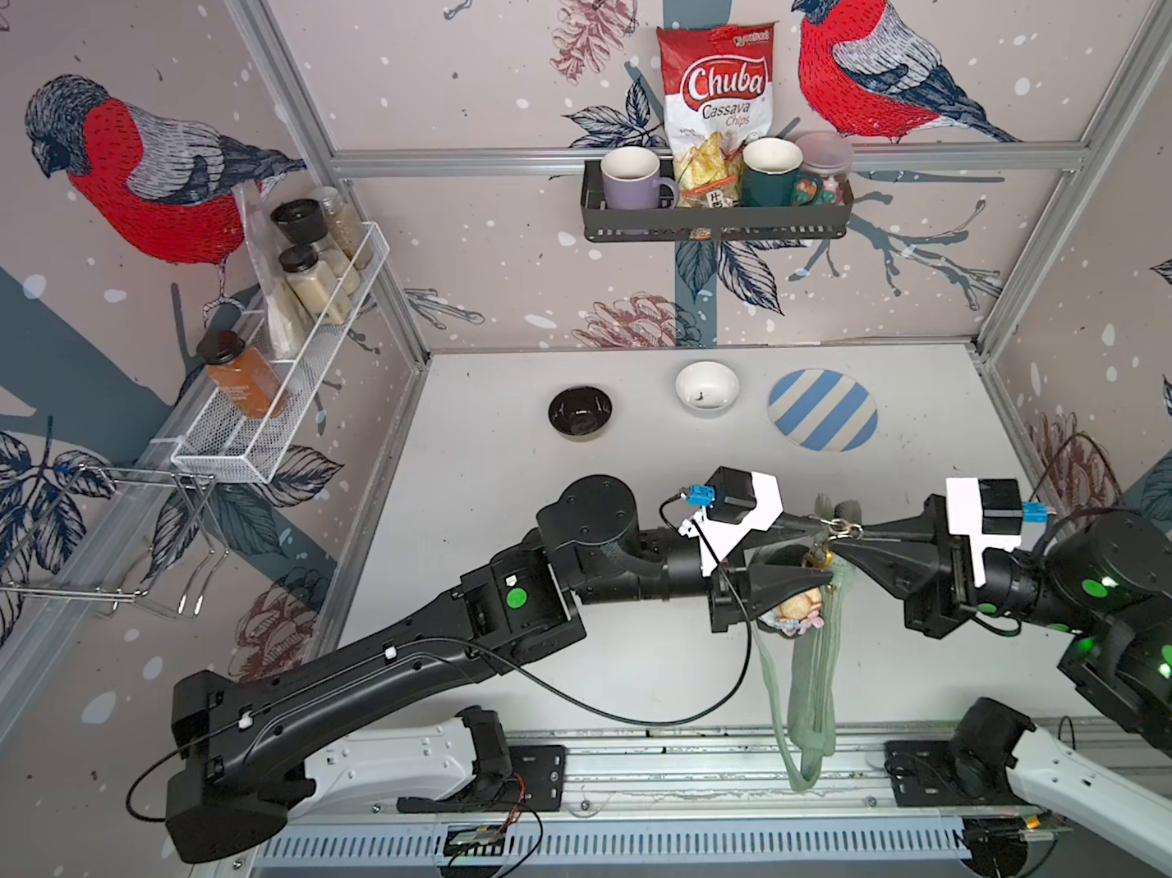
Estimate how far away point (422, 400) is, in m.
1.154
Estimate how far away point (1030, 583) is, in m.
0.463
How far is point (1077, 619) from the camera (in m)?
0.464
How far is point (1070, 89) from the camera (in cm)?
89.1
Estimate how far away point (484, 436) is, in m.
1.085
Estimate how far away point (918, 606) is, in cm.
48.4
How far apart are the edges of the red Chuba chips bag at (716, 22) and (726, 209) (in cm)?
23.8
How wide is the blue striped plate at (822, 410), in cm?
20.6
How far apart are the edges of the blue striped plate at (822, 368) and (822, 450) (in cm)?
18.1
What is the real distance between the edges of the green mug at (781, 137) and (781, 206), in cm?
9.8
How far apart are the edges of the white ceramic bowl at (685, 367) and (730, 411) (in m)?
0.117
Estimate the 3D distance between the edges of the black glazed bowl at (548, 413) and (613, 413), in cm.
11.5
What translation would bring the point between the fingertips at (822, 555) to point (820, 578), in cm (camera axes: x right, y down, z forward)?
-0.8, 1.2, -2.3
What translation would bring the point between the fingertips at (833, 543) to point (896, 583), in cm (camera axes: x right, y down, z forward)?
5.3, 3.4, 0.1
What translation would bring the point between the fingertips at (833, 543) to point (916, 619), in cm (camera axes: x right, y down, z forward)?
6.2, 5.7, -1.8
